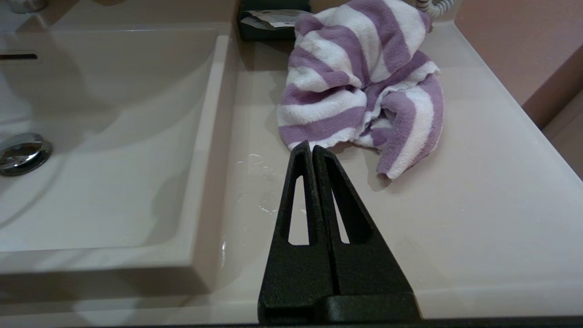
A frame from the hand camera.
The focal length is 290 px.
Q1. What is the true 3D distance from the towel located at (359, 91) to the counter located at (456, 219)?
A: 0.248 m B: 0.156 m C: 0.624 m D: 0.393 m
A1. B

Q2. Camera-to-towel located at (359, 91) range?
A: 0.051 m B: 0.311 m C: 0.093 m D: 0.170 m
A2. B

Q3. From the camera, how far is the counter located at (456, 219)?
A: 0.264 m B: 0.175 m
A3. A

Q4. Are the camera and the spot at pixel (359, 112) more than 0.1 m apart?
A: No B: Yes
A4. B

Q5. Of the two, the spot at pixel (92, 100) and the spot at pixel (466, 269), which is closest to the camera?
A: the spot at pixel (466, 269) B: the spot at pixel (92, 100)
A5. A

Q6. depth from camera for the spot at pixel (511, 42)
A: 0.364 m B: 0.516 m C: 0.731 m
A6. B

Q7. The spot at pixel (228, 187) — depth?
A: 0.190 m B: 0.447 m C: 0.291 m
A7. C

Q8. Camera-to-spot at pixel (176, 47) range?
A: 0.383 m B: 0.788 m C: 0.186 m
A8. A

